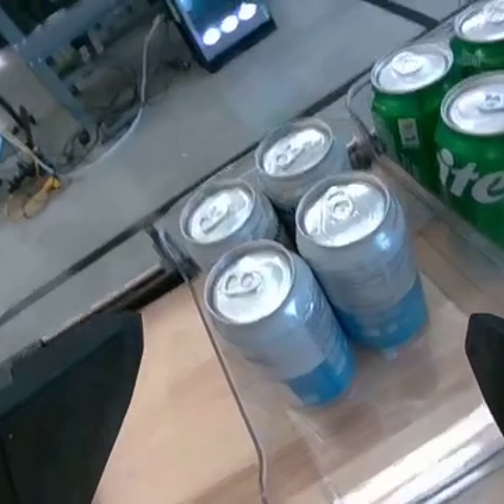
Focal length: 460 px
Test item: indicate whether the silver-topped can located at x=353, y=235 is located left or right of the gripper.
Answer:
right
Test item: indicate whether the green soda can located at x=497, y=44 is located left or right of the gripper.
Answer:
right
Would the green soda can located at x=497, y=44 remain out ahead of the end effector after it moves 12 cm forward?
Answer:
Yep.
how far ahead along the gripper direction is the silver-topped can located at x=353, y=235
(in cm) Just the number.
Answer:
14
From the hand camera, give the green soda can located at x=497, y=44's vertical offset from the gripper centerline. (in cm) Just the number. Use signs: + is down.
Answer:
-9
